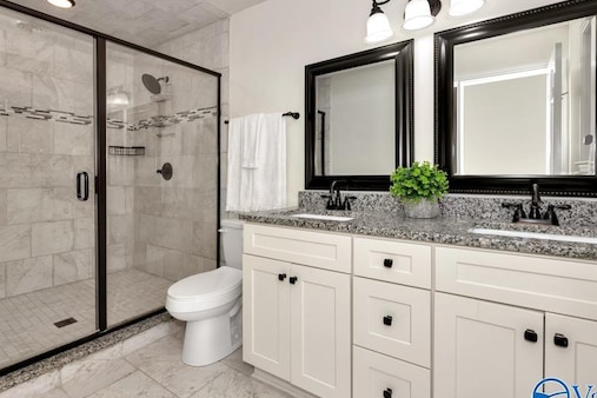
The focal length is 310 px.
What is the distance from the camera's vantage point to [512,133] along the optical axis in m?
1.41

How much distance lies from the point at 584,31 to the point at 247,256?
1817 millimetres

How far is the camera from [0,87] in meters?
2.27

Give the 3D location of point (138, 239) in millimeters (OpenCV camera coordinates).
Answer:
(-1384, 342, 2712)

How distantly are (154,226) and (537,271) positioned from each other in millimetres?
2704

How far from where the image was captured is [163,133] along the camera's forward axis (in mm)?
2652

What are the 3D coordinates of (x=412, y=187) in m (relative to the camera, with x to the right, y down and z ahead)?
(0.53, -0.06, 1.42)

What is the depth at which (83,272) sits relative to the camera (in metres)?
2.53

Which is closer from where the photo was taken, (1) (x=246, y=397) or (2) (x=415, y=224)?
(2) (x=415, y=224)

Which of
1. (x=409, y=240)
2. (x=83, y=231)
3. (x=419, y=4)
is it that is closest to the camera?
(x=409, y=240)

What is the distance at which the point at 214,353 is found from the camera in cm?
187

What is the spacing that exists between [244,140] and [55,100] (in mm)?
1668

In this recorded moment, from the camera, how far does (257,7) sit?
7.44ft

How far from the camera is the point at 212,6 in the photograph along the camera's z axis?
7.53 feet

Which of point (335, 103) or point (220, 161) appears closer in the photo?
point (335, 103)

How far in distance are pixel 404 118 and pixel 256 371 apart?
157cm

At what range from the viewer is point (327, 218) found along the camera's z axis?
5.13 feet

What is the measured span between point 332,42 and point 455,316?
1.65 metres

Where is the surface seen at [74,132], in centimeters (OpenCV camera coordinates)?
(-175, -53, 240)

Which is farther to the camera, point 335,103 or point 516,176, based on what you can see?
point 335,103

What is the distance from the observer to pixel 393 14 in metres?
1.67

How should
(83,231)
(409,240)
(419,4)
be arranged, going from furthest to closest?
(83,231)
(419,4)
(409,240)

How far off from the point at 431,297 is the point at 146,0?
2.67 metres
